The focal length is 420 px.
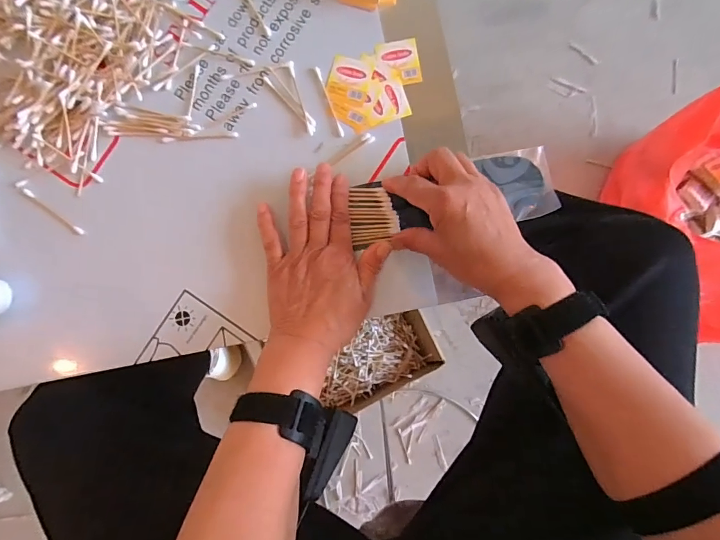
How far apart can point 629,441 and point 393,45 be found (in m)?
0.376

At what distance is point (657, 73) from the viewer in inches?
34.24

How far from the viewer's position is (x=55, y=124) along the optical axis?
0.389 m

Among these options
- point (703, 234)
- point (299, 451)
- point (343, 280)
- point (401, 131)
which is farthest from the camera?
point (703, 234)

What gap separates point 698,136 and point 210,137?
72.1cm

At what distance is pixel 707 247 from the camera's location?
2.333 ft

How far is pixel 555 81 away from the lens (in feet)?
2.782

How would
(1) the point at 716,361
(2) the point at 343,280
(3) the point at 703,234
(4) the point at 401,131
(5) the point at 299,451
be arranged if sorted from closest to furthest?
(5) the point at 299,451 < (2) the point at 343,280 < (4) the point at 401,131 < (3) the point at 703,234 < (1) the point at 716,361

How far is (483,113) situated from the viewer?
88.4cm

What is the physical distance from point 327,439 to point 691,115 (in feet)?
2.500

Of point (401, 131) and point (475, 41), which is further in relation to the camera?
point (475, 41)

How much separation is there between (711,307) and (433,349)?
1.673 ft

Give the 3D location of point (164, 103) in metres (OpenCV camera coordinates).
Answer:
(-0.187, -0.159, 0.396)

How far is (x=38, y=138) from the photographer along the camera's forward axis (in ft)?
1.273

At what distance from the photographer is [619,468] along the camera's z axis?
26.4 centimetres

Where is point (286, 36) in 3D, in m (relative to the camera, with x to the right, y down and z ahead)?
(-0.071, -0.226, 0.401)

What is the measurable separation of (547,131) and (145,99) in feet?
2.548

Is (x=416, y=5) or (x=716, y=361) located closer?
(x=416, y=5)

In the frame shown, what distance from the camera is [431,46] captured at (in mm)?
394

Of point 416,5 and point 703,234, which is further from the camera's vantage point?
point 703,234

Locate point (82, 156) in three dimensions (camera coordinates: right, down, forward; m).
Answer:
(-0.263, -0.107, 0.393)

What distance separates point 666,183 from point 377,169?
57.0 centimetres

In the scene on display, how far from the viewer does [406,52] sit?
39.7 cm
